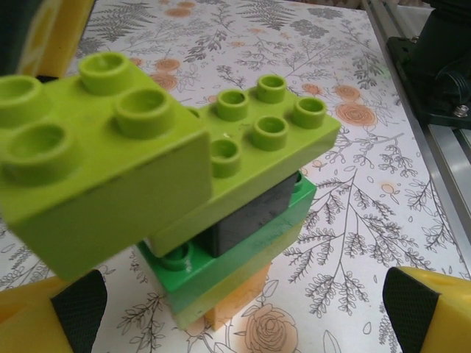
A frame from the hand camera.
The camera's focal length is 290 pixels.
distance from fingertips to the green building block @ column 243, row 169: 4.4 cm
